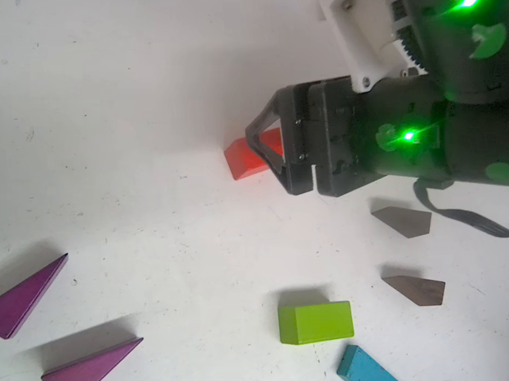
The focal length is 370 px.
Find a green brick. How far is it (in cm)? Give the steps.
Location: (315, 323)
Opposite edges: (279, 326), (352, 320)
Apparent span = √((352 - 279)² + (326 - 320)²) = 73 px
Actual span ≈ 6.7 cm
Depth = focal length · actual span / apparent span = 370 · 6.7 / 73 = 34.0 cm
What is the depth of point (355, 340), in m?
0.368
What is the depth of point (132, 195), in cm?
30.9
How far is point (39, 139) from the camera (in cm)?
28.9
